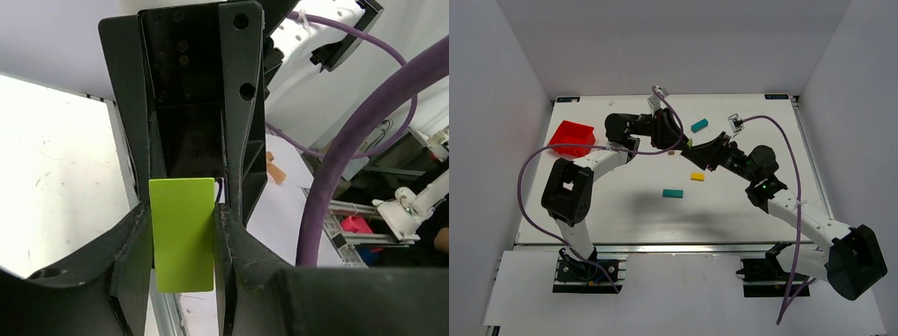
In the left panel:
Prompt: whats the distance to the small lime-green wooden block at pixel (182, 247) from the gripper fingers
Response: Around 1.7 centimetres to the small lime-green wooden block at pixel (182, 247).

